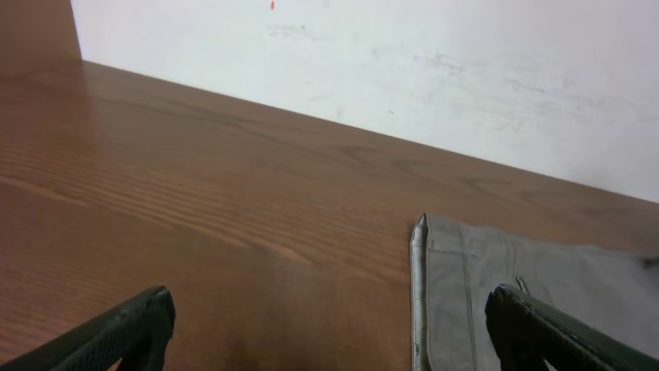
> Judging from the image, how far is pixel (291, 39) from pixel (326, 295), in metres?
0.418 metres.
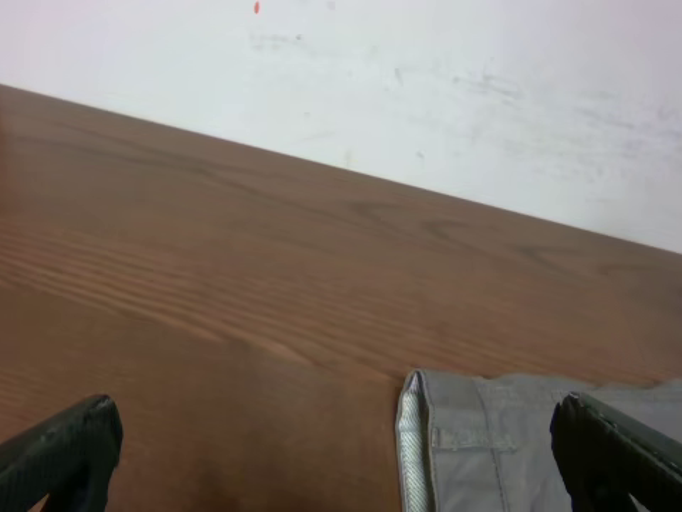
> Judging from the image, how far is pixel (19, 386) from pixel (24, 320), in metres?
0.056 metres.
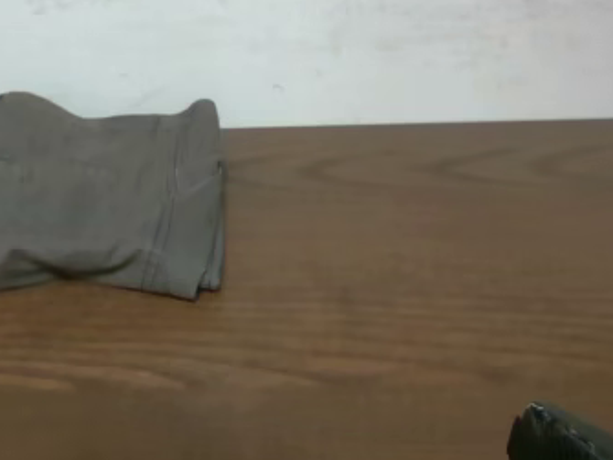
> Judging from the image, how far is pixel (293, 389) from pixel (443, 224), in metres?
0.203 metres.
